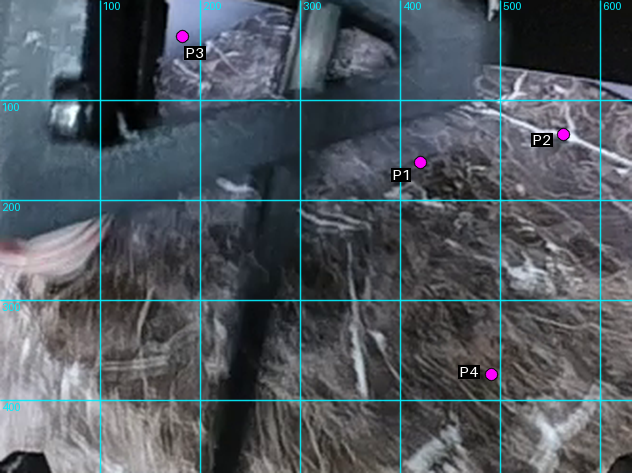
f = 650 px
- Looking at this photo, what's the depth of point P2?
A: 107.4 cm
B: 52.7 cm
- B: 52.7 cm
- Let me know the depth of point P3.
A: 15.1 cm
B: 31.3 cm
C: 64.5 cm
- C: 64.5 cm
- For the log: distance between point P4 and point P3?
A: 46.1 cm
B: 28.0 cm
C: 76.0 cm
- A: 46.1 cm
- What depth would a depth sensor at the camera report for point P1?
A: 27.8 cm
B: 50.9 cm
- B: 50.9 cm
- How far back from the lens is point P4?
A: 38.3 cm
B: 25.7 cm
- A: 38.3 cm
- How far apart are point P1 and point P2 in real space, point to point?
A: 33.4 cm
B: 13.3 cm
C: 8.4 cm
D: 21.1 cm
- B: 13.3 cm
